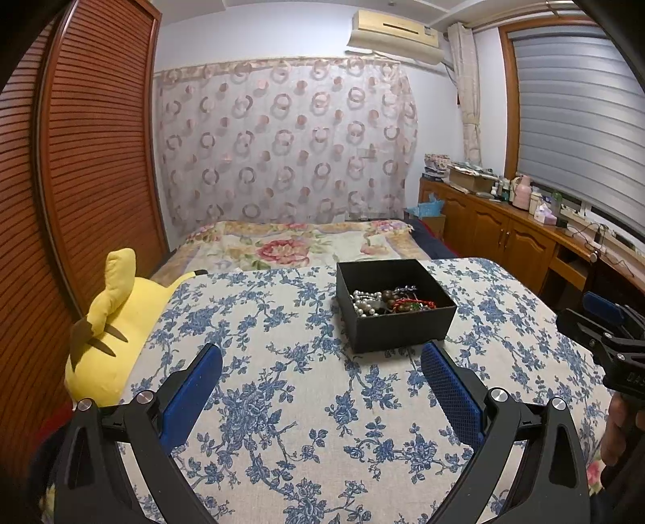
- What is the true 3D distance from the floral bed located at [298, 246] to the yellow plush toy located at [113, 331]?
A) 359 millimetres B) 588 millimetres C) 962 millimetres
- C
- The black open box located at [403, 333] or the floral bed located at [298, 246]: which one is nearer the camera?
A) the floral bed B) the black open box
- B
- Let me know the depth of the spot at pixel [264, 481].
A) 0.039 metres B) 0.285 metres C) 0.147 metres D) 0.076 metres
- C
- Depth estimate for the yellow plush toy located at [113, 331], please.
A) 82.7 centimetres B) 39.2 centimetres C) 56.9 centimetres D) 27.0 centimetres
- B
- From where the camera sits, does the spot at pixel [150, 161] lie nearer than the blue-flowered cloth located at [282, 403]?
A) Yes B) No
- B
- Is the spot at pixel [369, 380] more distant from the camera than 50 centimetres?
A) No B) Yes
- A
